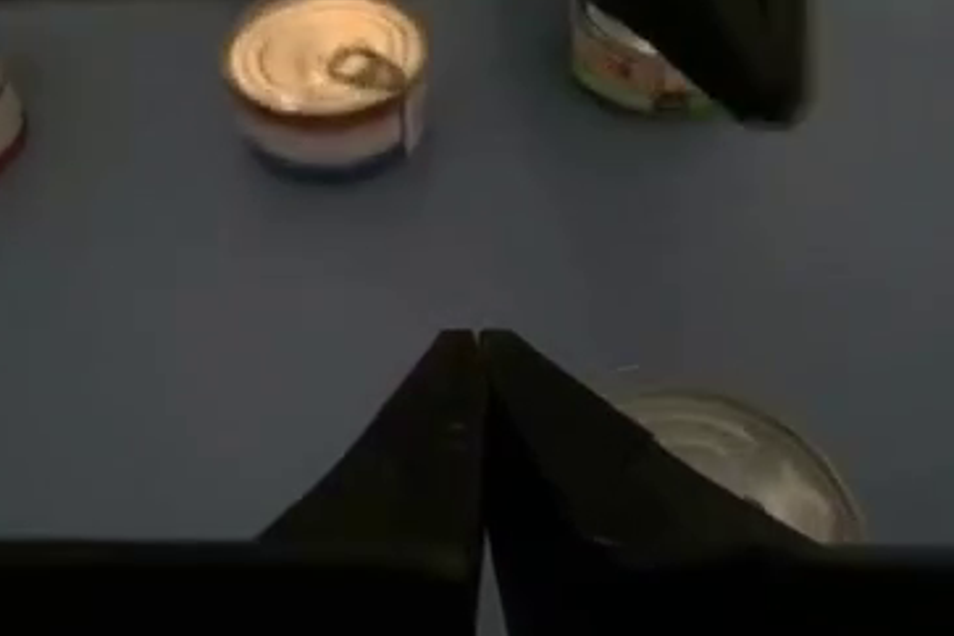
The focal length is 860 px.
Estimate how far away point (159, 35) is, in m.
0.435
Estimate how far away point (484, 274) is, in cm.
32.4
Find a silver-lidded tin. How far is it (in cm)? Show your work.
Location: (324, 67)
Opposite edges: (229, 82), (424, 82)
Apparent span = 424 - 229 = 195 px
Physical span ≈ 7.8 cm
Depth = focal length × physical span / apparent span = 860 × 7.8 / 195 = 34.4 cm
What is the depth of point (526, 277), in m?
0.323
